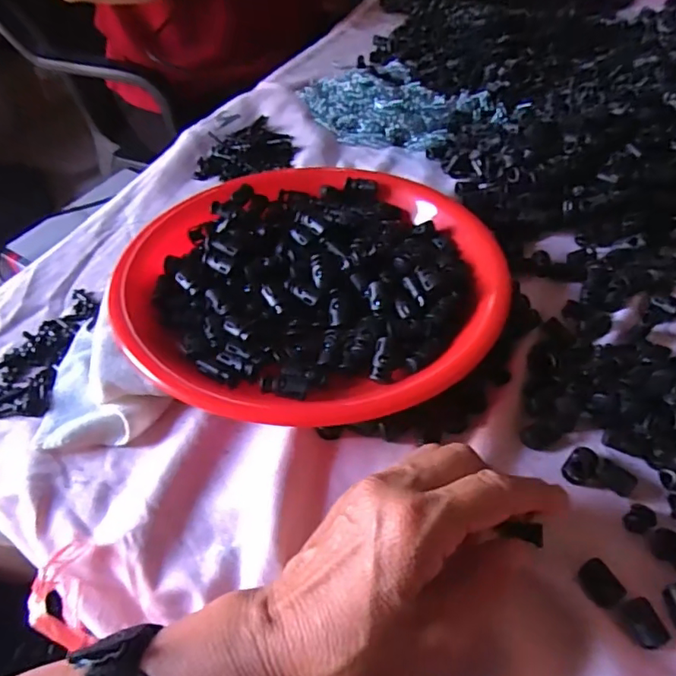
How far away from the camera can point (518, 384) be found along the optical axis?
33.3cm

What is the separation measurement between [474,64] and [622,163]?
228mm

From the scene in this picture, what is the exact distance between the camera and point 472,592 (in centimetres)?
22.7

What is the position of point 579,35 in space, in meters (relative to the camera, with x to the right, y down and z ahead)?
(0.272, -0.340, 0.609)

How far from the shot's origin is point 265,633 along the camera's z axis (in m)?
0.22

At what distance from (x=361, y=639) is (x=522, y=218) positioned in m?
0.33

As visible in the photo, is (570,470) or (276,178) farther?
(276,178)

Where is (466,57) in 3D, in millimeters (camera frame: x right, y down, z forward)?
(139, -303, 585)

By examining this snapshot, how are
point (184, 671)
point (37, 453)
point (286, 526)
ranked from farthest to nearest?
point (37, 453)
point (286, 526)
point (184, 671)

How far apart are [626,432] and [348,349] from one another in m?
0.17

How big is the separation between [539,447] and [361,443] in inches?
4.02

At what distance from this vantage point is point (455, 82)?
573 millimetres

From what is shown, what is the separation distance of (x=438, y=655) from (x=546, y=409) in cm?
15.4

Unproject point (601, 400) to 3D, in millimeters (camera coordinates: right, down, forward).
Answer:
(152, 36, 312)

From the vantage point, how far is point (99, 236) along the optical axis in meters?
0.45

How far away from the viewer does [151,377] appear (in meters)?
0.31

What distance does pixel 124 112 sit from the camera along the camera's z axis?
80.3cm

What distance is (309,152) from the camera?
1.664 feet

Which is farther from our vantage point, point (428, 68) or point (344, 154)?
point (428, 68)

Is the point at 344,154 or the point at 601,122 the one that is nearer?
the point at 601,122

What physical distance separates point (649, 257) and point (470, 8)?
1.383ft

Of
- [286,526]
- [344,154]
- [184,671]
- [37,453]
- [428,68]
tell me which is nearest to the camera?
[184,671]

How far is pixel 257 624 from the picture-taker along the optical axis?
8.65 inches
